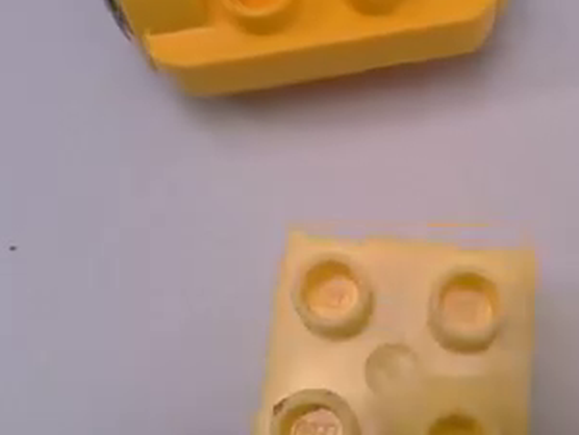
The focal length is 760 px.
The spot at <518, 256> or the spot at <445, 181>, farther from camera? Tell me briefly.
the spot at <445, 181>

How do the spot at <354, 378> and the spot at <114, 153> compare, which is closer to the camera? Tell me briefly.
The spot at <354, 378>.

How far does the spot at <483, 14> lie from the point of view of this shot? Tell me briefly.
Maybe 10.3cm.

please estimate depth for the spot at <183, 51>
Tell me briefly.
10.8cm, roughly.

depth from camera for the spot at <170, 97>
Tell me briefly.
Maybe 12.9cm.

